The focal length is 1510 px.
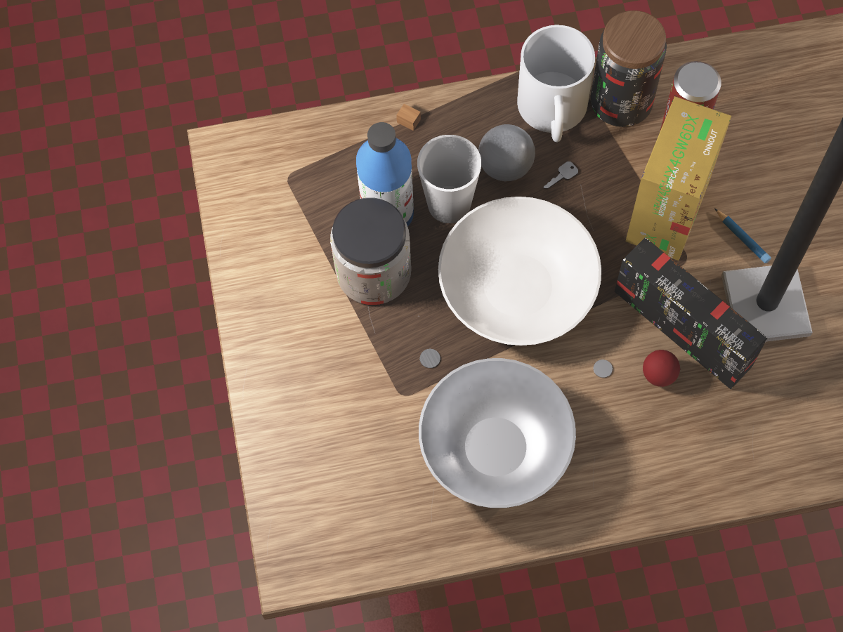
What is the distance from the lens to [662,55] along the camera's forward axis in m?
1.71

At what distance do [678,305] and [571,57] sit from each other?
0.36 meters

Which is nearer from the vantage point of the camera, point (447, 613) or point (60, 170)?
point (447, 613)

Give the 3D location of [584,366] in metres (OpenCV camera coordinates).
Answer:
(0.184, 0.057, 1.705)

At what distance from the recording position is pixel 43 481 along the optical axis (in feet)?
8.03

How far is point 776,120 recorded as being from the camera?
5.975 feet

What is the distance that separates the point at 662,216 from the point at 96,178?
4.260 feet

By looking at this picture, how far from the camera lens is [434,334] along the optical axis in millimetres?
1722

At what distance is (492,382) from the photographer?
1671 mm

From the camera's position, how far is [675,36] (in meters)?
2.75

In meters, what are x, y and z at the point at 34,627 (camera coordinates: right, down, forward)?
(-0.603, 0.486, 2.356)

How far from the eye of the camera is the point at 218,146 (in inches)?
71.68

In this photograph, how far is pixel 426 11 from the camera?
2.78 m

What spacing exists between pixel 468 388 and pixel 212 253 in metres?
0.35

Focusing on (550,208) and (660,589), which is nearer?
(550,208)

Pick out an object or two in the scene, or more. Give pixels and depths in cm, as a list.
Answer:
- jar (628,68): 170.2 cm
- bowl (497,432): 167.2 cm

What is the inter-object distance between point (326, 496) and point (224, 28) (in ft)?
4.45

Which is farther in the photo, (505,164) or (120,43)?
(120,43)
